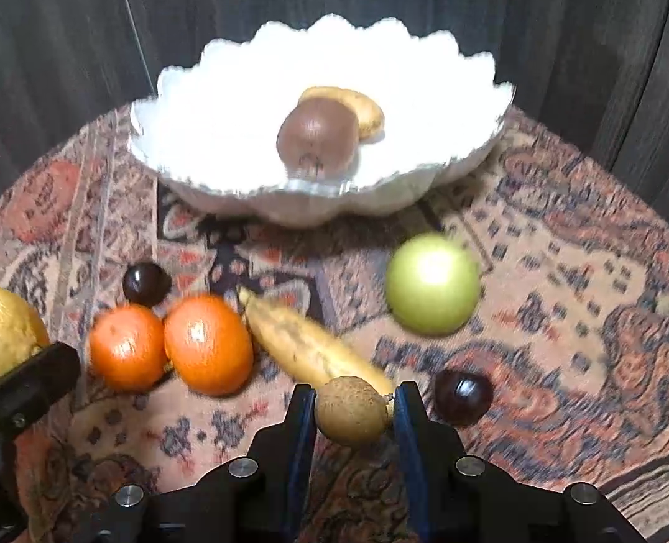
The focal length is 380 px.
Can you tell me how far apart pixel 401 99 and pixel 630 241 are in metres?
0.225

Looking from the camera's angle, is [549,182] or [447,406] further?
[549,182]

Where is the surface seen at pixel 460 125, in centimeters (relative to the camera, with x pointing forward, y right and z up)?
(26.4, 9.3, 11.1)

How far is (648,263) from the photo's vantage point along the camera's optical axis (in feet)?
0.660

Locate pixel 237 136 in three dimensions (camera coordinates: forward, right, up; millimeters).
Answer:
(309, -84, 117)

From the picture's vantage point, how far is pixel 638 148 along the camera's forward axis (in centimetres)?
27.2

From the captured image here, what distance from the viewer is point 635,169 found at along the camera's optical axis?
11.21 inches

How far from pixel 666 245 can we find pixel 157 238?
0.366m

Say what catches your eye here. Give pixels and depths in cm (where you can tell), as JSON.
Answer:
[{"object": "white bowl", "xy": [224, 164], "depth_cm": 28.1}, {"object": "brown kiwi", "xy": [316, 137], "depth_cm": 23.0}, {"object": "small yellow fruit", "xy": [359, 112]}, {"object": "small dark plum", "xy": [147, 284], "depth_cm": 20.8}, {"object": "banana", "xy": [308, 347], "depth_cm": 16.2}, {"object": "small tan round fruit", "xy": [352, 411], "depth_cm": 10.7}]

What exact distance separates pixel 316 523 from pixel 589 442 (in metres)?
0.134

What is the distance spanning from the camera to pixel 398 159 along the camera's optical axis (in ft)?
0.898

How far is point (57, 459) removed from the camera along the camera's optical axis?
15.3 centimetres

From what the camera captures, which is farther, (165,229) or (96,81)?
(96,81)

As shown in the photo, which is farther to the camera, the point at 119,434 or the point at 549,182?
the point at 549,182

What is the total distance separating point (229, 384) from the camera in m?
0.163

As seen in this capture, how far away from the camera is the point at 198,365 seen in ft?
0.509

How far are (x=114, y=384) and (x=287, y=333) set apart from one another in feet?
0.313

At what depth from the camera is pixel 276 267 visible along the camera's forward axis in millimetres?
228
